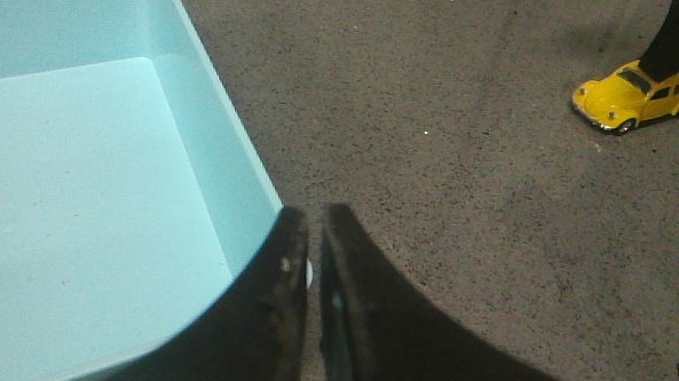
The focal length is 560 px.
Sliding the yellow beetle over to the blue box seen at (112,198) would move it in the image in this vertical direction: down.
For the yellow beetle to get to the blue box seen at (112,198), it must be dragged across the image to the left.
